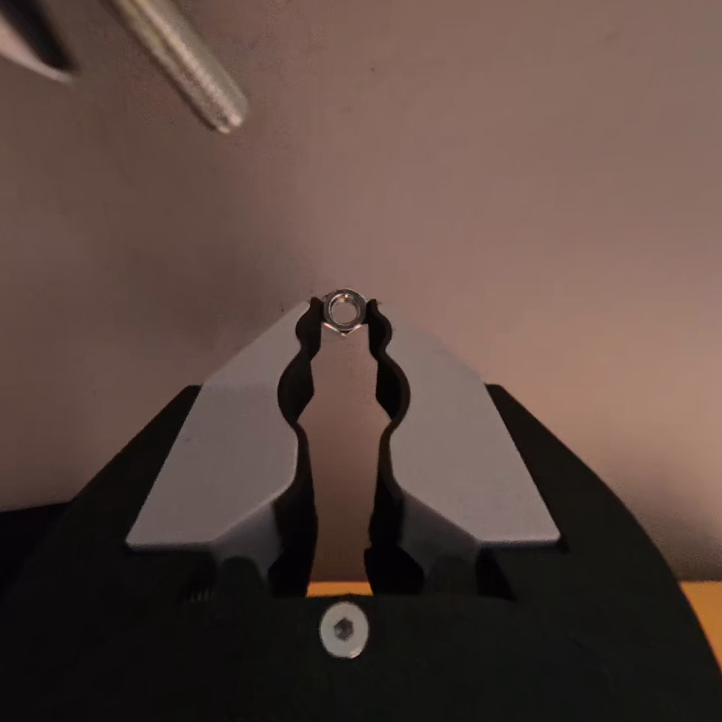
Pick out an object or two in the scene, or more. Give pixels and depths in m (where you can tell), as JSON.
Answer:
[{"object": "small silver hex nut", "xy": [343, 315]}, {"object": "bolt", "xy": [170, 38], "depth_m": 0.062}]

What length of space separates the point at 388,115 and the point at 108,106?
0.450 ft

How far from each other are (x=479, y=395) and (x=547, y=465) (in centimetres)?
2.1

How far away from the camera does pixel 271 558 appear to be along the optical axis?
0.076m

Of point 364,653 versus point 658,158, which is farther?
point 658,158

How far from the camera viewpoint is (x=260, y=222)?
20.1cm

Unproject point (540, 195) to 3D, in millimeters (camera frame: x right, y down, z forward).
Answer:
(82, -76, 189)

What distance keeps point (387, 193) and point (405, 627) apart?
18.1 cm

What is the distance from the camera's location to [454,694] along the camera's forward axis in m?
0.047

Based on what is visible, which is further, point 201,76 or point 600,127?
point 600,127

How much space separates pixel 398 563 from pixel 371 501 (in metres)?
0.034

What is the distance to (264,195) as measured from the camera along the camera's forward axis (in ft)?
0.652

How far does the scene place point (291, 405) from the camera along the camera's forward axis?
0.099 m

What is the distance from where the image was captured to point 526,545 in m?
0.066

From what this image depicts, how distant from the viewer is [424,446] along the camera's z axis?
81 mm

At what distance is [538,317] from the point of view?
0.200 meters

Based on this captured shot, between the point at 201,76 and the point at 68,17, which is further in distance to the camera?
the point at 68,17

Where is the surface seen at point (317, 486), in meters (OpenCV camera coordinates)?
(-0.023, 0.066, 0.225)
